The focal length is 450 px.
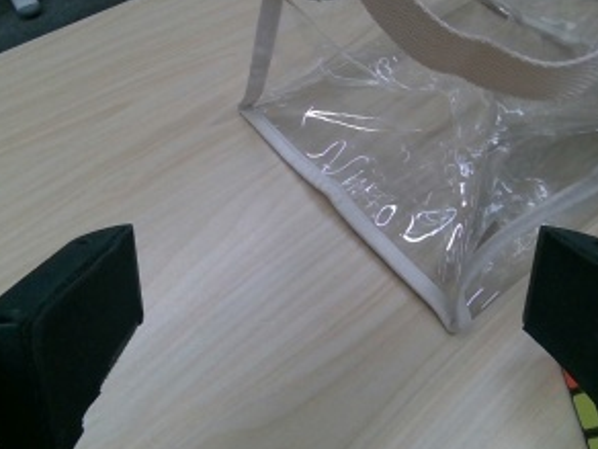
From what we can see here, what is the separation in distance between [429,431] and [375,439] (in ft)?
0.084

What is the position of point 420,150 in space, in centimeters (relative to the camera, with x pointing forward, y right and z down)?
(29.4, 8.0, -4.9)

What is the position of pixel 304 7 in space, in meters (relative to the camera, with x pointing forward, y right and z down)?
(0.379, 0.004, -0.186)

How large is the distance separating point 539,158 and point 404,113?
93 mm

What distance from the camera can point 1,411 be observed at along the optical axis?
6.1 centimetres

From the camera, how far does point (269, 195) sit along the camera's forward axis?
0.903 feet

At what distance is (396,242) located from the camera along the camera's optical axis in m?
0.257

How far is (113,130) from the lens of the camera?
11.94 inches

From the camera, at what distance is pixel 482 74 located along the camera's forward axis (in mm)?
159

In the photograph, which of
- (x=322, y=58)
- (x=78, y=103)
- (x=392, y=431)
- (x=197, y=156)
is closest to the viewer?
(x=392, y=431)

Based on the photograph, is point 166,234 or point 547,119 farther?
point 547,119

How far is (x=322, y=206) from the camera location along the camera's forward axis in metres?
0.272

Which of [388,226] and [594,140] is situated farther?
[594,140]

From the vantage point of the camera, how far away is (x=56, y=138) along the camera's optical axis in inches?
11.78

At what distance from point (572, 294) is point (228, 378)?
0.172 meters

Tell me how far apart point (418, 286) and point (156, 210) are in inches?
6.28

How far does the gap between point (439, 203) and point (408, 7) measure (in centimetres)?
13.9

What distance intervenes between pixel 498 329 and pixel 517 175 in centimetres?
10.6

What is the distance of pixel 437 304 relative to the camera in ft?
0.781

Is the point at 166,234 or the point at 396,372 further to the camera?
the point at 166,234

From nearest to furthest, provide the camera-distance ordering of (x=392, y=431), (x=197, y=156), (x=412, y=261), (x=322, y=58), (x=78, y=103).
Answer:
(x=392, y=431) → (x=412, y=261) → (x=197, y=156) → (x=78, y=103) → (x=322, y=58)

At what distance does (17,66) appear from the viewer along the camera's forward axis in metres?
0.337

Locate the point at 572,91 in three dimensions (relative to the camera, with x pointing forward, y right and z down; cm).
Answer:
(15.7, 9.7, -4.7)
